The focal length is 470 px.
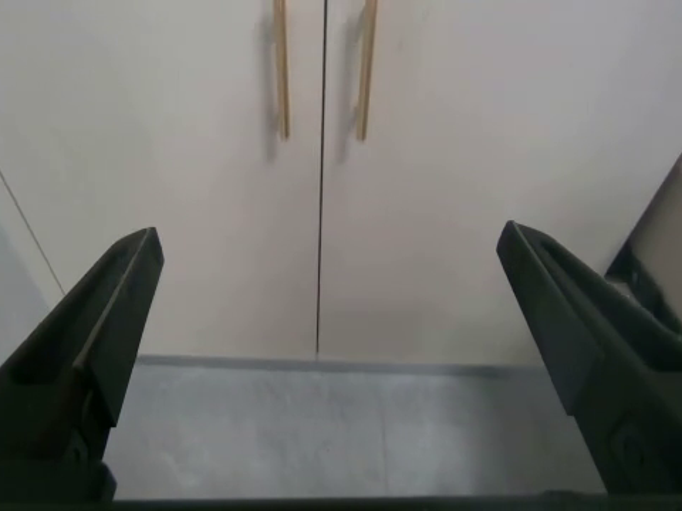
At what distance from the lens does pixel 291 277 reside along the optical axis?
26.21 inches

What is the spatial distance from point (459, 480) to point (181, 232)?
611 millimetres

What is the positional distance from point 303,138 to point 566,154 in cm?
29.3

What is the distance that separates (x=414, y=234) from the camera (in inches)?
24.20

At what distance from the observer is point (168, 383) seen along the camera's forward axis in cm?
87.0

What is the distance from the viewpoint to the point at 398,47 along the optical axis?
44.9cm

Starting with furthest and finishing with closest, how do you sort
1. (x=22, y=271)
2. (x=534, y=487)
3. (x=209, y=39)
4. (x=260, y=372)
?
(x=260, y=372)
(x=534, y=487)
(x=22, y=271)
(x=209, y=39)

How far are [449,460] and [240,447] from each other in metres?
0.365

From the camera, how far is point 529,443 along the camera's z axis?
0.843 meters

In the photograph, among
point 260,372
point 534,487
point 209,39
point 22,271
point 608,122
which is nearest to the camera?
point 209,39

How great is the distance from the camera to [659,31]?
449 mm

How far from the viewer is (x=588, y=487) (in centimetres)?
79.1

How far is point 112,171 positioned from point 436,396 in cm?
69.2

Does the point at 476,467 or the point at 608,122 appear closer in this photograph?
the point at 608,122

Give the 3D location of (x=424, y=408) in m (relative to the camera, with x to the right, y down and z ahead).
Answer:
(0.151, 0.287, 0.878)

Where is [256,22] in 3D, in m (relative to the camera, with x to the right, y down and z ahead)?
(-0.081, -0.219, 0.426)

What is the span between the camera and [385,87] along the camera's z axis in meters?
0.476

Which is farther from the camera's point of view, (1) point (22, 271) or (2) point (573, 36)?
(1) point (22, 271)

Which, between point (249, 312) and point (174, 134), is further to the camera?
point (249, 312)

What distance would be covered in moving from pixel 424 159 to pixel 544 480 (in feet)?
1.984

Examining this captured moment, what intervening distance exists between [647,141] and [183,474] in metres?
0.811

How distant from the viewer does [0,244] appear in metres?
0.585

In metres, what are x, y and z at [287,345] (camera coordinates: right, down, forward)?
(-0.095, 0.154, 0.782)
